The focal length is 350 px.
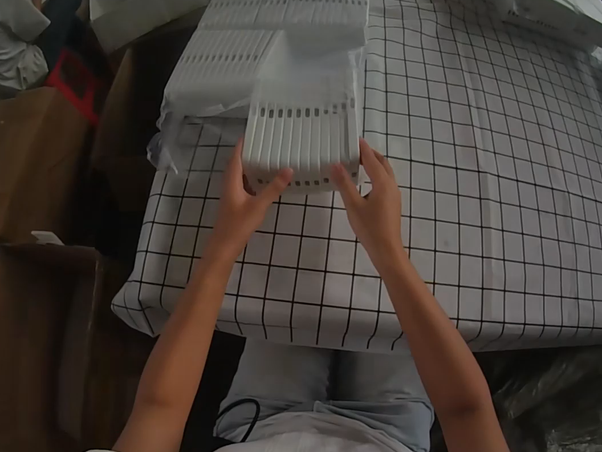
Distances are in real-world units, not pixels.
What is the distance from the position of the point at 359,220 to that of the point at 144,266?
329 mm

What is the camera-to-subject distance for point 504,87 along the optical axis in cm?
57.2

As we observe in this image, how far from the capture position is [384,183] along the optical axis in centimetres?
37.7

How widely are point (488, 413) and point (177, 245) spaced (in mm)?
477

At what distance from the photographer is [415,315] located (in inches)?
13.90

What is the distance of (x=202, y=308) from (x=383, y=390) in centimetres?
29.8

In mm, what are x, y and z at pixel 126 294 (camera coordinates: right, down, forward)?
(-270, 101, 488)

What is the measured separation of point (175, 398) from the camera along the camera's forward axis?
1.116 feet

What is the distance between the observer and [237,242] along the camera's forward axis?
1.326 ft

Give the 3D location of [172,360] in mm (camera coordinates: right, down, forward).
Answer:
(-147, 150, 358)

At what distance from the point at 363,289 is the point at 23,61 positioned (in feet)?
4.320

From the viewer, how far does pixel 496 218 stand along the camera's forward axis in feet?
1.582

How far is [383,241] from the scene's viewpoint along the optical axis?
1.200 ft

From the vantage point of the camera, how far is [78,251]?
0.635 meters

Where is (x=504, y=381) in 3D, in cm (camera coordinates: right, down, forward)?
(38.5, 27.4, 52.4)

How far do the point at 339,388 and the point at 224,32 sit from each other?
0.648 metres

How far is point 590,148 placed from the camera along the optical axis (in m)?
0.516

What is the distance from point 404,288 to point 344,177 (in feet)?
0.457
